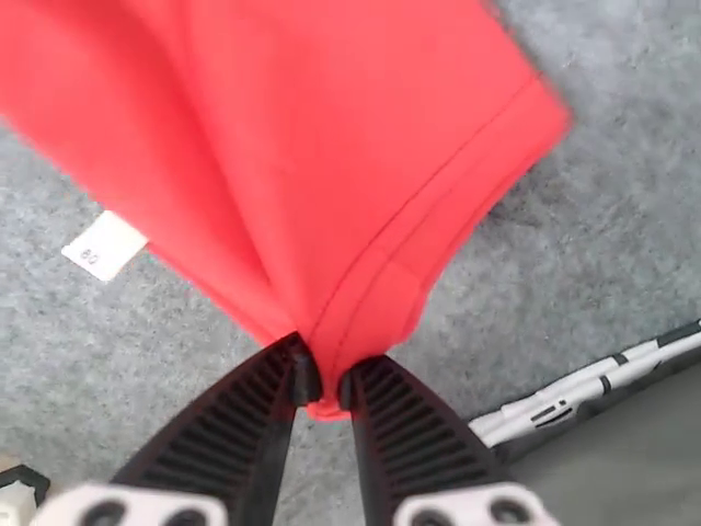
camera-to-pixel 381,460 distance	8.8 cm
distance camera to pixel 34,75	16.2 cm
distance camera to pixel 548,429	22.1 cm
